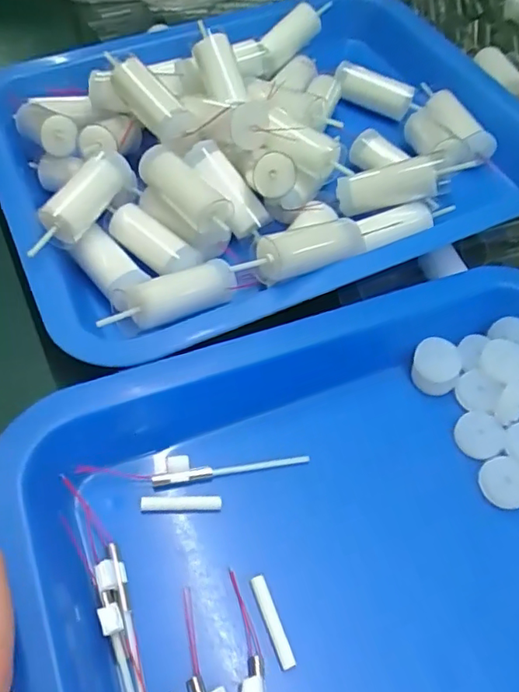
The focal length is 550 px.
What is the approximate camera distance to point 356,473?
9.00 inches

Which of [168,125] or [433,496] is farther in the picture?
[168,125]

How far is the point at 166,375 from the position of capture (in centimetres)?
21.2

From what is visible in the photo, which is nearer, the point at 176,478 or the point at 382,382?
the point at 176,478

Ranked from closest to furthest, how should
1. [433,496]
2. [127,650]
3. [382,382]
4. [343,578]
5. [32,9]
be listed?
[127,650] → [343,578] → [433,496] → [382,382] → [32,9]

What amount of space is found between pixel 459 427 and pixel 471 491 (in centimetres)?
2.8

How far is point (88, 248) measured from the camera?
256 mm

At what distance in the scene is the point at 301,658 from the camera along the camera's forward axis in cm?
18.9

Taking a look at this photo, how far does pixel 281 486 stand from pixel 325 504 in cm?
1.9

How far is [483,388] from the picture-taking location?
0.821ft

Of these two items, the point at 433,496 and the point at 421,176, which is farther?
the point at 421,176

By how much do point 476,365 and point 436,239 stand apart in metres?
0.06

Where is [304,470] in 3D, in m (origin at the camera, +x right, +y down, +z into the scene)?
(0.018, 0.051, 0.224)

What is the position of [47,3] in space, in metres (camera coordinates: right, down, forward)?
(-0.164, -0.265, 0.422)

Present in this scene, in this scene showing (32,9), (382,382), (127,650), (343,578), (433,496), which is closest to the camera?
(127,650)

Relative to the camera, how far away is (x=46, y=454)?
19.0 centimetres

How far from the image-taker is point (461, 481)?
230 millimetres

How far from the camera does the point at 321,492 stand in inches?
8.73

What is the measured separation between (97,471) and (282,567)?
3.10 inches

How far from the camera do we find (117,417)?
20.8 cm

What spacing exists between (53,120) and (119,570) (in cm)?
21.5

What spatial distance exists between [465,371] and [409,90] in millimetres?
185

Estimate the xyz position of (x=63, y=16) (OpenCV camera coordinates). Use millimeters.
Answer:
(-148, -248, 412)
